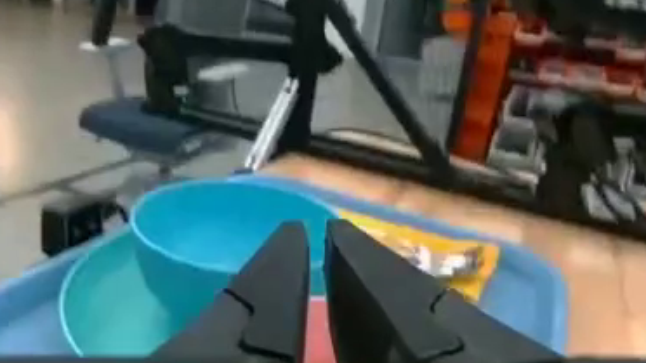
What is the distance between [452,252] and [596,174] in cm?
27.0

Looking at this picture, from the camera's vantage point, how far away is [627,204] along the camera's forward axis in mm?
717

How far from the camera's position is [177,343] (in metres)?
0.062

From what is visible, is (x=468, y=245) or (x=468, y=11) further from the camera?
(x=468, y=11)

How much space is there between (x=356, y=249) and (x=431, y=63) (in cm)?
284.8

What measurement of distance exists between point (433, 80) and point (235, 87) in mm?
1099

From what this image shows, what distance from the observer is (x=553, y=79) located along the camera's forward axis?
229.4cm

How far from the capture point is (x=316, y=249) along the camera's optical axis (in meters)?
0.416

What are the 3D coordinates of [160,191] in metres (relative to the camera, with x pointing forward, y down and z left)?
(0.387, 0.007, 0.115)

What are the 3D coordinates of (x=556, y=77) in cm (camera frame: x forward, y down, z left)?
(227.9, -41.0, -89.9)

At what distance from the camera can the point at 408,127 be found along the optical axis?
760 mm

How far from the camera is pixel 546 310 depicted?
49.4cm

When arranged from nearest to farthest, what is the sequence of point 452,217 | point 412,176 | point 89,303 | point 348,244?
point 348,244
point 89,303
point 452,217
point 412,176

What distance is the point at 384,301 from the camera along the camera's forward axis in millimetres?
74

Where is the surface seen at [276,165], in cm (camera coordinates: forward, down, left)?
(76.9, -2.2, 6.5)

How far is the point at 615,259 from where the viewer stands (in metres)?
0.642

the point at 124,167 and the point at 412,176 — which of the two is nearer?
the point at 412,176

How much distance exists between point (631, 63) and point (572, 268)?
174.1 cm

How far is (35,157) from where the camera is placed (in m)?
2.894

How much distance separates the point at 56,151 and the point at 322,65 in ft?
8.698

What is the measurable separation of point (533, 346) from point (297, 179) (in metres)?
0.649

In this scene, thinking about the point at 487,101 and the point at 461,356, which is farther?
the point at 487,101

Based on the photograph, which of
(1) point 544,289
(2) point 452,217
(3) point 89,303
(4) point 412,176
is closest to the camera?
(3) point 89,303
